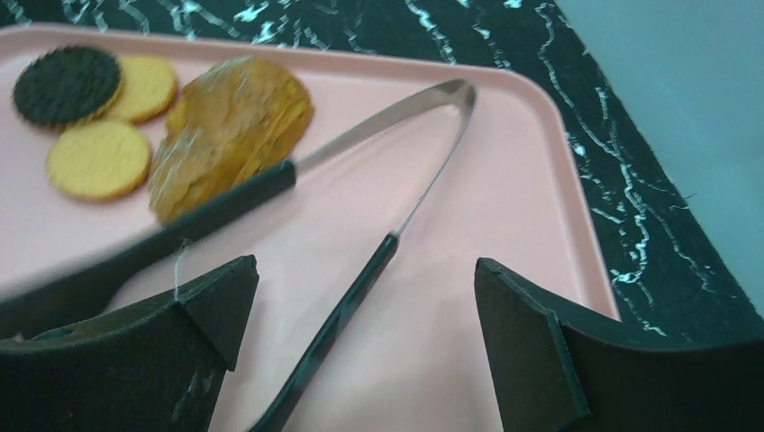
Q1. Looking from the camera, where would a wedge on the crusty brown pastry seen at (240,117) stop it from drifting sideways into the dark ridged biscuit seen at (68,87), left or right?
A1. left

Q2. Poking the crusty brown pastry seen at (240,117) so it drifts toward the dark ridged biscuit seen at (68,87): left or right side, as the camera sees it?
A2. right

